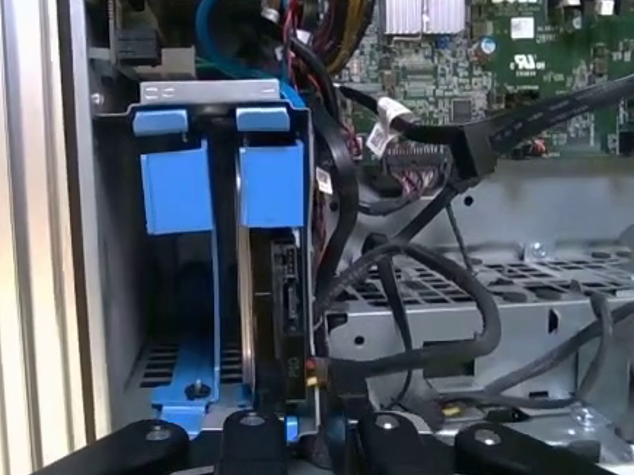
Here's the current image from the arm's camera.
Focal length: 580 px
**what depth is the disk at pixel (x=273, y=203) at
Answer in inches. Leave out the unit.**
7.3

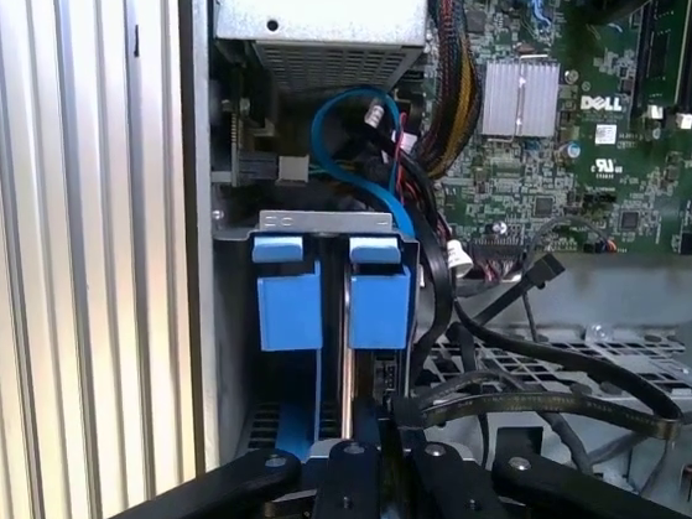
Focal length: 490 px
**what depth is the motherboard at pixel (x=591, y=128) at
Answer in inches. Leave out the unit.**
11.7

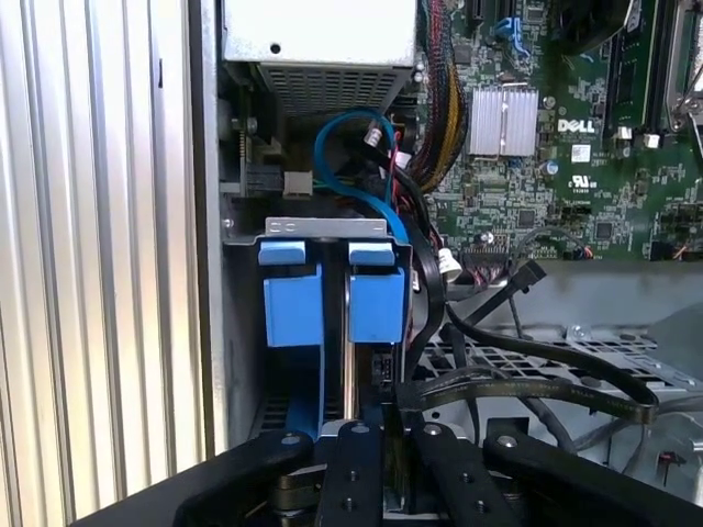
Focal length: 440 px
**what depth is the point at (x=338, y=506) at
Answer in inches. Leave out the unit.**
3.1

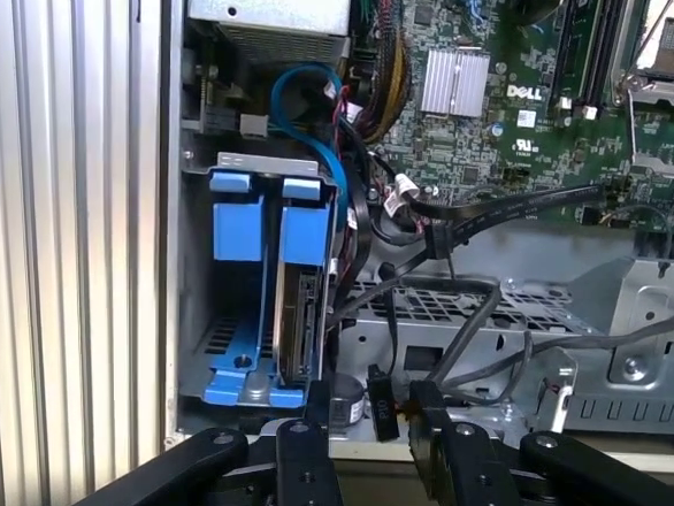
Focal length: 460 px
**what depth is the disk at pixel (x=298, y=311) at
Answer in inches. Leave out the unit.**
8.8

